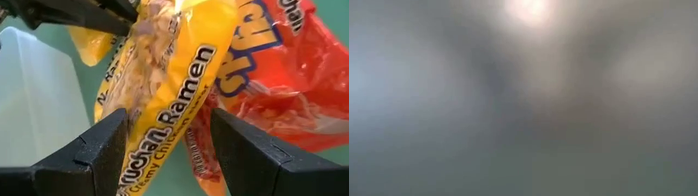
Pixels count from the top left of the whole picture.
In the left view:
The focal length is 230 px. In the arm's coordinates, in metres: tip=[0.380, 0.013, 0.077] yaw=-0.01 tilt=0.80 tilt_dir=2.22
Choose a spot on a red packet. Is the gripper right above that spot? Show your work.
Red packet: pixel (295, 89)
Where the gripper would land: (174, 120)
Error right in the image ≈ 0.051 m
Error up in the image ≈ 0.013 m
Image right, in the arm's axes = (cos(yaw), sin(yaw)) = (cos(-0.01), sin(-0.01)) = (1.000, -0.010)
Image up, in the arm's axes = (-sin(yaw), cos(yaw)) = (0.010, 1.000)
Move = error right × image right + error up × image up = 0.051 × (1.000, -0.010) + 0.013 × (0.010, 1.000) = (0.051, 0.012) m
Target = tip + move = (0.380, 0.013) + (0.051, 0.012) = (0.431, 0.025) m
Length of the move = √(0.051² + 0.012²) = 0.052 m
Lined up (within 0.02 m)? 0.052 ≥ 0.02, so no
